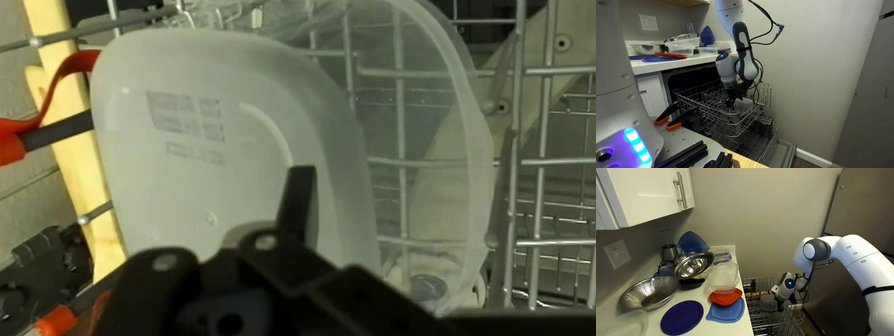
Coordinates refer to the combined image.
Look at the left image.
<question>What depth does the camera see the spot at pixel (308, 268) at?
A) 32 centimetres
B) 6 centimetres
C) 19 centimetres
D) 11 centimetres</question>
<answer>D</answer>
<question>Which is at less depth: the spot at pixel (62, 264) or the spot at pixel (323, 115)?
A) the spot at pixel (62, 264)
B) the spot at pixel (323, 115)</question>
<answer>B</answer>
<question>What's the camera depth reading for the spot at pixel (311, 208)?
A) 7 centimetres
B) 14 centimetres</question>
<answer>B</answer>
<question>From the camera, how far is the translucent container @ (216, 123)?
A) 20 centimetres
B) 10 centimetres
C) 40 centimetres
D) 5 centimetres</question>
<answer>A</answer>
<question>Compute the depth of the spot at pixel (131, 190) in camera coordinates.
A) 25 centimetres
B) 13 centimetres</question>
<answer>A</answer>
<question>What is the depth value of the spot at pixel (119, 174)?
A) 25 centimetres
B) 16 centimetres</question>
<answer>A</answer>
